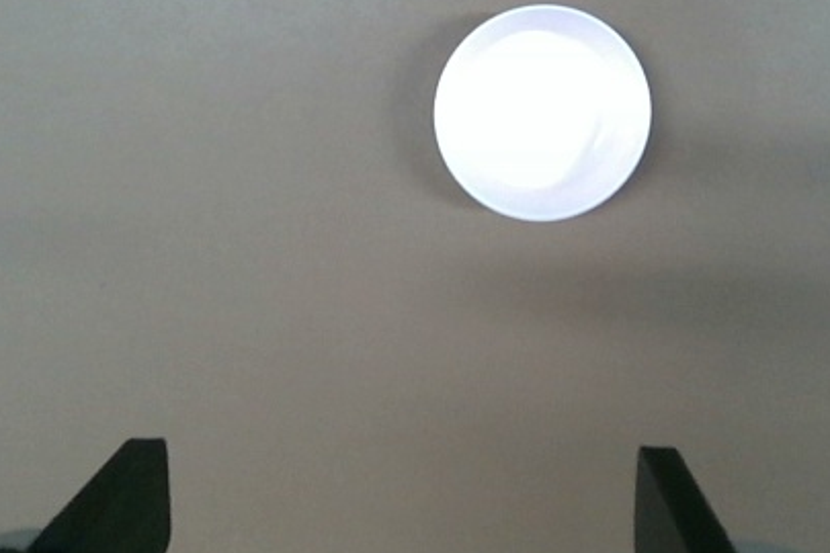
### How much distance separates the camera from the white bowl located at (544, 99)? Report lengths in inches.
19.0 inches

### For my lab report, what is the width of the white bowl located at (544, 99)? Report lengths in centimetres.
12.3 centimetres

